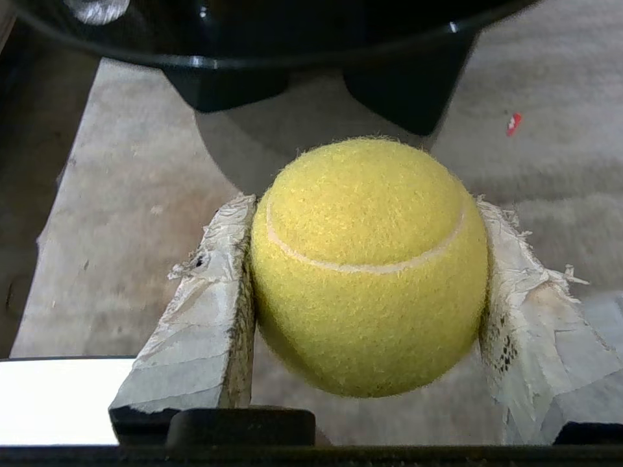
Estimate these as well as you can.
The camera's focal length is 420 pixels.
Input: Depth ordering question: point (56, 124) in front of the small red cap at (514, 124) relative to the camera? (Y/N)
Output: N
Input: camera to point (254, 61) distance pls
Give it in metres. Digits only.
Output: 0.407
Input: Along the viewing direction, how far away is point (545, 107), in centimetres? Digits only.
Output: 87.2
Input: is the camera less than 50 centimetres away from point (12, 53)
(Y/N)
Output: N
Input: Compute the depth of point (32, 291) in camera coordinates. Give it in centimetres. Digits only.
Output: 81.3
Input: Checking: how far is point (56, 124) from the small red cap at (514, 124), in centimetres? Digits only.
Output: 105.3
